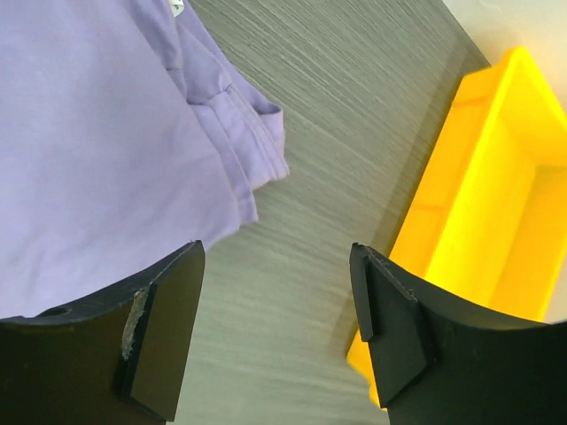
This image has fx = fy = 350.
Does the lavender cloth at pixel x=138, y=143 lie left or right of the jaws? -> left
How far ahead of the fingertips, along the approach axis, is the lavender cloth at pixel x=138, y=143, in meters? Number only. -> 0.083
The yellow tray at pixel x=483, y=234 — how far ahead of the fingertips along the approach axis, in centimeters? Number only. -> 18.5
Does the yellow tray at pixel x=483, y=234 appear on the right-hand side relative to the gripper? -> Yep.
